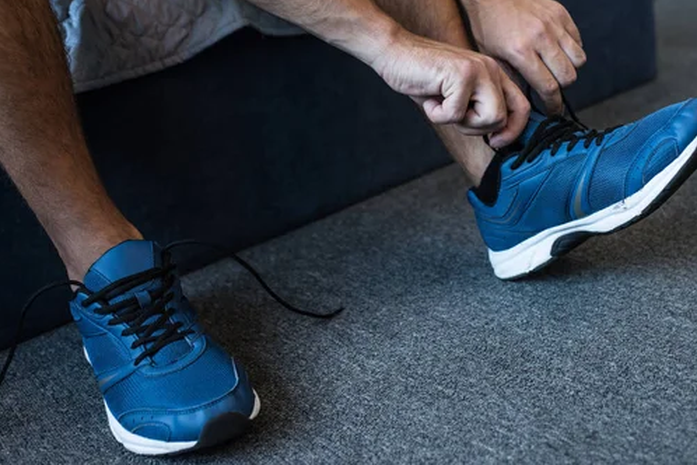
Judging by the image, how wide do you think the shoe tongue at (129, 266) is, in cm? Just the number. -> 7
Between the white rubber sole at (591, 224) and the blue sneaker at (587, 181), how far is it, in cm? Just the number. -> 5
